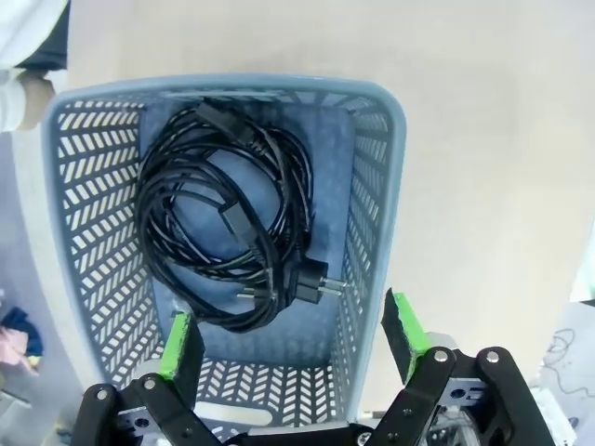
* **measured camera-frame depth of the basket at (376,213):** 19.6 centimetres
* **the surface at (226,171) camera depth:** 29.9 centimetres
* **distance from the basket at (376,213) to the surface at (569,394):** 255.5 centimetres
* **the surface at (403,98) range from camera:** 27.1 centimetres
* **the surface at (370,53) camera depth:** 25.9 centimetres
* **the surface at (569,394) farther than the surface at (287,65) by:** 130.2 centimetres
